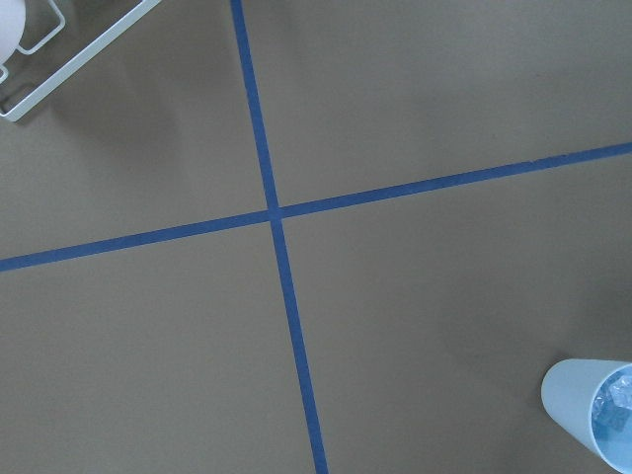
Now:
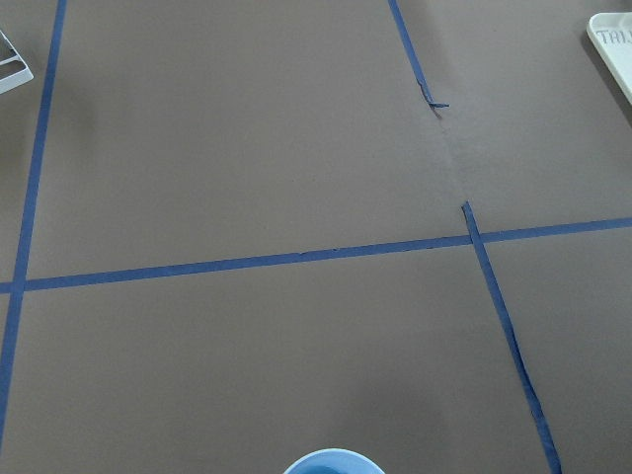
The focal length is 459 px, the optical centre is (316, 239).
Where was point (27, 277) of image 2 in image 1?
[279, 205]
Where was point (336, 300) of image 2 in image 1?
[569, 208]
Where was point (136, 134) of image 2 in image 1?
[343, 30]
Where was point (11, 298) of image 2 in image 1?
[272, 225]
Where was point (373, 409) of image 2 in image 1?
[607, 305]
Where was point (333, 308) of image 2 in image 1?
[567, 216]
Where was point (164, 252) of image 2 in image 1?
[401, 169]
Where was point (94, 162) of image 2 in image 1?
[308, 69]
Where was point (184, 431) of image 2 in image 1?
[451, 332]
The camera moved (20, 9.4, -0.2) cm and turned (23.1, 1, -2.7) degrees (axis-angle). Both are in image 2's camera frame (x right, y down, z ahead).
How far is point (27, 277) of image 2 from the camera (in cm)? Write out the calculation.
Match in image 1: (279, 205)
Lens distortion: small
Without the rotation = (279, 205) rotated by (-23.1, -1, 2.7) degrees = (266, 394)
Parallax in x = 266 − 27 = 239 px
Pixels from centre = 266 − 316 = -50 px
Depth = (focal length × move right − pixels from centre × move ahead) ÷ parallax = (459 × 20 − (-50) × (-0.2)) ÷ 239 = (9180 − 10) ÷ 239 = 9170 ÷ 239 = 38.4 cm
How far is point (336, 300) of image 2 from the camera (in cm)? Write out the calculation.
Match in image 1: (569, 208)
Lens distortion: small
Without the rotation = (569, 208) rotated by (-23.1, -1, 2.7) degrees = (571, 411)
Parallax in x = 571 − 336 = 235 px
Pixels from centre = 571 − 316 = 255 px
Depth = (focal length × move right − pixels from centre × move ahead) ÷ parallax = (459 × 20 − 255 × (-0.2)) ÷ 235 = (9180 − (-51)) ÷ 235 = 9231 ÷ 235 = 39.3 cm
